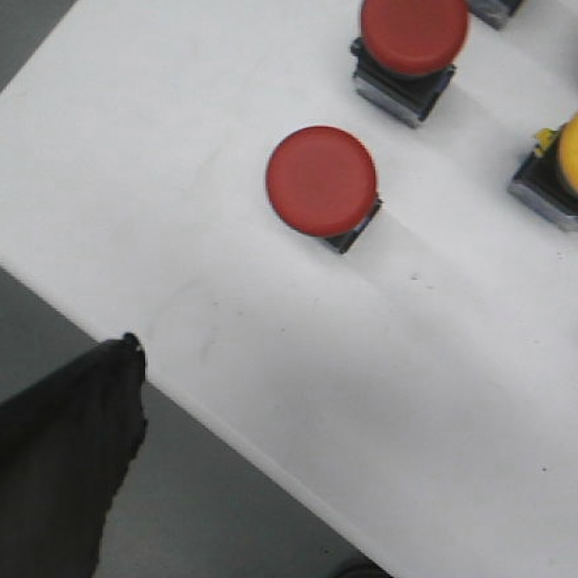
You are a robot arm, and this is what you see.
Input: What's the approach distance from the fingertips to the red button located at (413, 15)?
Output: About 13.7 cm
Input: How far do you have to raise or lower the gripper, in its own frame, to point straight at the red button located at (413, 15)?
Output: Up 6.6 cm
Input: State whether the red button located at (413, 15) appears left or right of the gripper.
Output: Right
